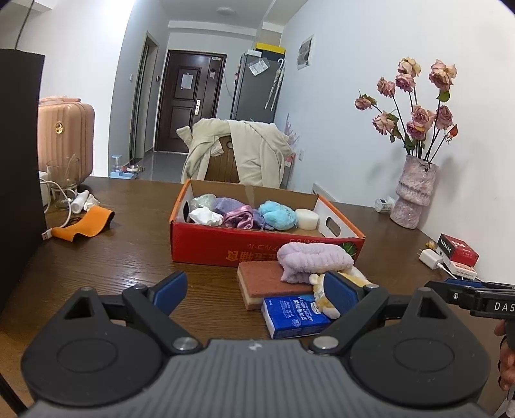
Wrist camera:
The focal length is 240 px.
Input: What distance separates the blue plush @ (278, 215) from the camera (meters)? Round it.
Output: 0.50 m
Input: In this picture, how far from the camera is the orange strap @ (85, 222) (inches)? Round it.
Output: 15 in
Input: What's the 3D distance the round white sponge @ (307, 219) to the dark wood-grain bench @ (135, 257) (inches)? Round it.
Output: 14 in
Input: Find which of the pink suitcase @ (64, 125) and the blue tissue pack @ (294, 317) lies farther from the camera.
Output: the pink suitcase
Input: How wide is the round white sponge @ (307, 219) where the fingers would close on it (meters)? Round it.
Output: 0.05 m
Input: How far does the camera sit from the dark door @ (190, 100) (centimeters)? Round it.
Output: 407 cm
